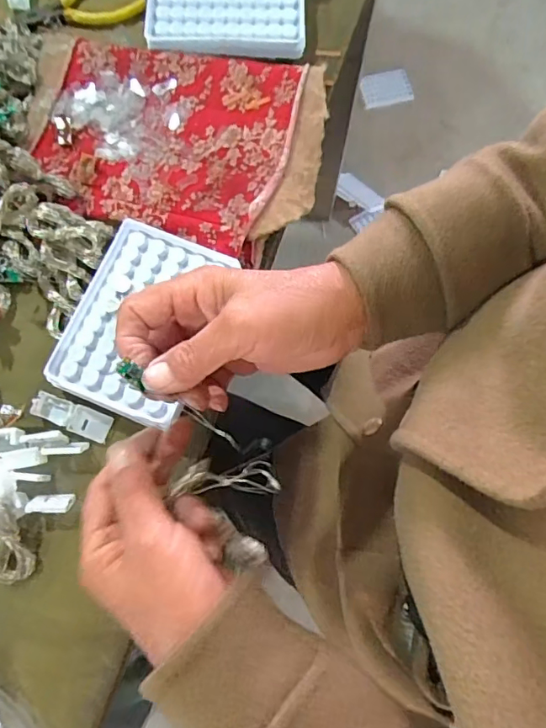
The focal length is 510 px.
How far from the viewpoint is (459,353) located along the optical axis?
0.273 metres

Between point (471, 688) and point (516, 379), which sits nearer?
point (471, 688)

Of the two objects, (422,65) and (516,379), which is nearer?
(516,379)

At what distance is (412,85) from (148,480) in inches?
50.71

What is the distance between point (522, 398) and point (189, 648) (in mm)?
181

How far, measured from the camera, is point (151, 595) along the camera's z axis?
0.240 m

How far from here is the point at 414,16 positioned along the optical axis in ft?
4.027

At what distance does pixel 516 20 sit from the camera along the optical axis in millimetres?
1251

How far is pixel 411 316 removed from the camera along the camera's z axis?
28.2cm

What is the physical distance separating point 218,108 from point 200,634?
0.370m

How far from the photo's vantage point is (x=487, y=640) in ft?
0.608

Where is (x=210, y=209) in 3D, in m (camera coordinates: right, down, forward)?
(-0.047, -0.118, 0.390)

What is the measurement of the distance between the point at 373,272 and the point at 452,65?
1.268 meters

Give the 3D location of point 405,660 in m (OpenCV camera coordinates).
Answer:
(0.088, 0.196, 0.340)

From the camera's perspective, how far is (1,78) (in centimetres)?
40.2

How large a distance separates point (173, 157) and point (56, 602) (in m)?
0.327

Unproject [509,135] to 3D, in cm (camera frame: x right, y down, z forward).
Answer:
(57.7, -55.8, 123.8)

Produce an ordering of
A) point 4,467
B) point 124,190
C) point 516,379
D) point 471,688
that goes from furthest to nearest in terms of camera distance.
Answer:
point 124,190, point 4,467, point 516,379, point 471,688

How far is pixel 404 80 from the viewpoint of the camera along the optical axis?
124.6 centimetres

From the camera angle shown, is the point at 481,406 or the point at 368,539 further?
the point at 368,539

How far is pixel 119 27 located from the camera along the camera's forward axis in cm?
44.0

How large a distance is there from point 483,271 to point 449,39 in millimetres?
1267

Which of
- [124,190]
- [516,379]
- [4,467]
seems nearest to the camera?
[516,379]
